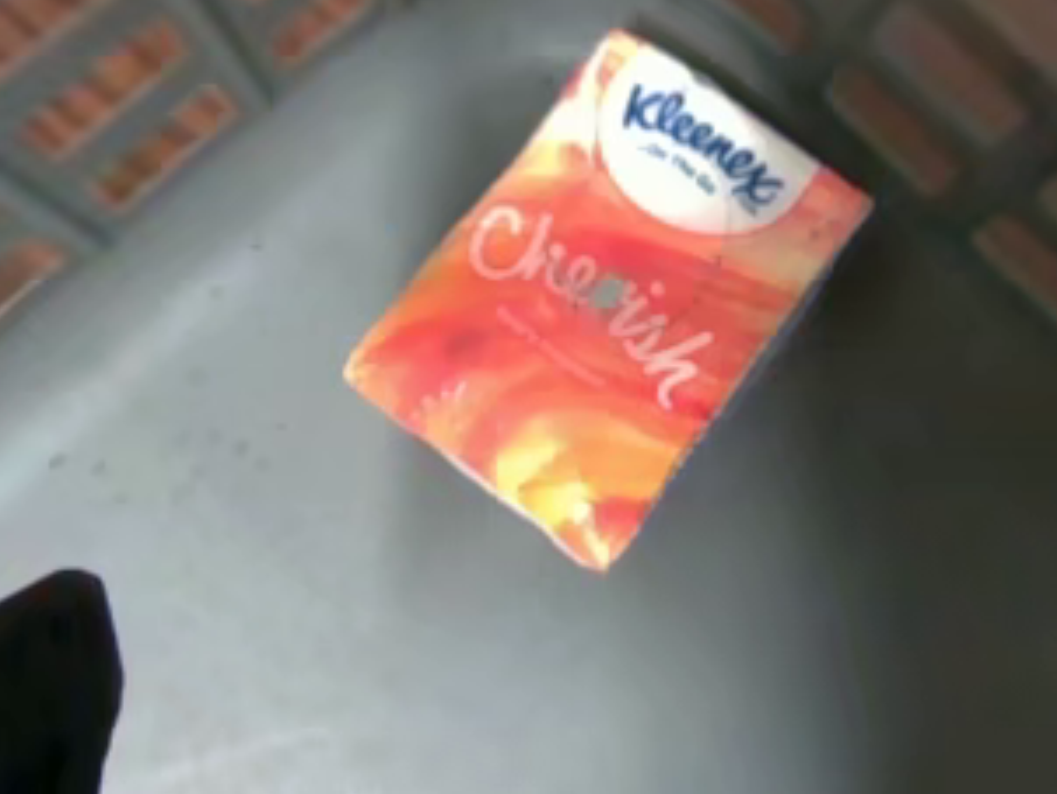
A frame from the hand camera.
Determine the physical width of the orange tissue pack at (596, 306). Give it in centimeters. I'd estimate 5 centimeters.
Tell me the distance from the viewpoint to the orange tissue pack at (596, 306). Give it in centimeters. Maybe 17 centimeters.
